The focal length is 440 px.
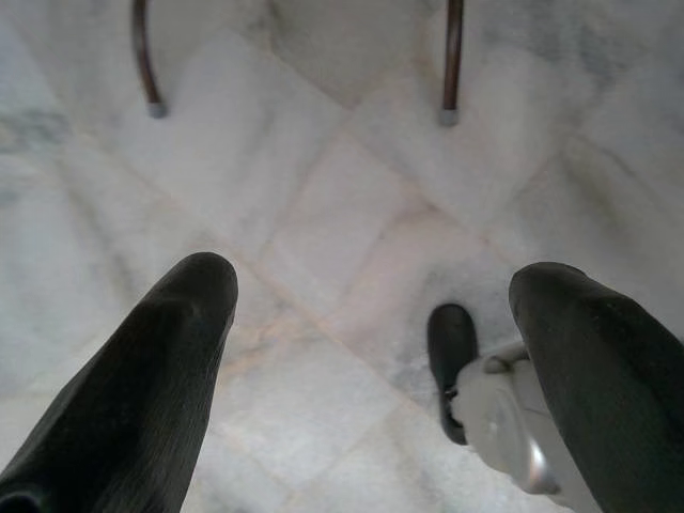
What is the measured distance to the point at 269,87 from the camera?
656 mm

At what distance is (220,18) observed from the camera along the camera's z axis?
2.202 ft

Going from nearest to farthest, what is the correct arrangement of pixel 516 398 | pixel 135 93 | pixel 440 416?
pixel 516 398 < pixel 440 416 < pixel 135 93

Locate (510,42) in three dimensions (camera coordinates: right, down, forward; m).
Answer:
(0.232, -0.304, 0.620)

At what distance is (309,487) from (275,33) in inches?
26.64

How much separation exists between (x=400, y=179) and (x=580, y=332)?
1.867 feet

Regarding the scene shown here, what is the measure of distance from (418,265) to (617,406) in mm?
560

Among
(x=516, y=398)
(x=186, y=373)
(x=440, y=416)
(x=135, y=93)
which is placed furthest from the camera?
(x=135, y=93)

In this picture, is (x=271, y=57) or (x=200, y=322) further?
(x=271, y=57)

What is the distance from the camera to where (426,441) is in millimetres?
611

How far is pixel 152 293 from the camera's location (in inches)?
3.19

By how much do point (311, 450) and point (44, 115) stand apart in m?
0.681

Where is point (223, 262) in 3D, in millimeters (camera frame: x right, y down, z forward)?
(-29, 2, 103)

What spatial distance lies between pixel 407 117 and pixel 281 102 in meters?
0.190

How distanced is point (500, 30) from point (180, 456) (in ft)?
2.300

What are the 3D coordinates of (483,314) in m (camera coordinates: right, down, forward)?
(0.190, 0.084, 0.610)

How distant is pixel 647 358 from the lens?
6.3 centimetres

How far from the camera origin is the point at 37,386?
0.687m

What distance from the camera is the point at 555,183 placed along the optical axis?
0.607 metres

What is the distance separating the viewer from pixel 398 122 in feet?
2.074

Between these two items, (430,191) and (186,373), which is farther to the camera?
(430,191)

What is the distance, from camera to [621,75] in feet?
1.981

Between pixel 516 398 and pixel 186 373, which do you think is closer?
pixel 186 373
